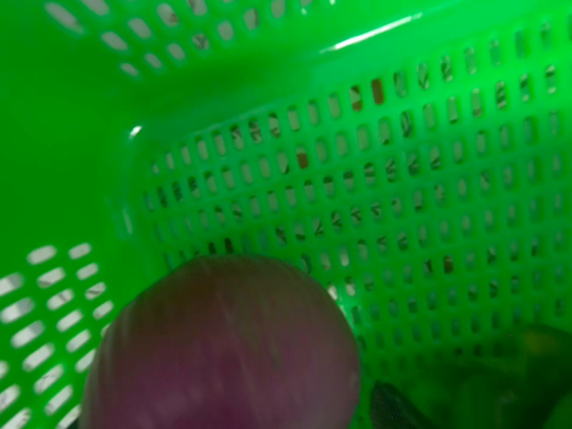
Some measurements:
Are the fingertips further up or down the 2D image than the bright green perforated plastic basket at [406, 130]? down
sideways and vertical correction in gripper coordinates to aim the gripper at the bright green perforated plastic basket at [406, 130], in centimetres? right: 5.2 cm, then up: 7.3 cm
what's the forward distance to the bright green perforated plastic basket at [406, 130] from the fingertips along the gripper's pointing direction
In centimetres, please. 3.5 cm
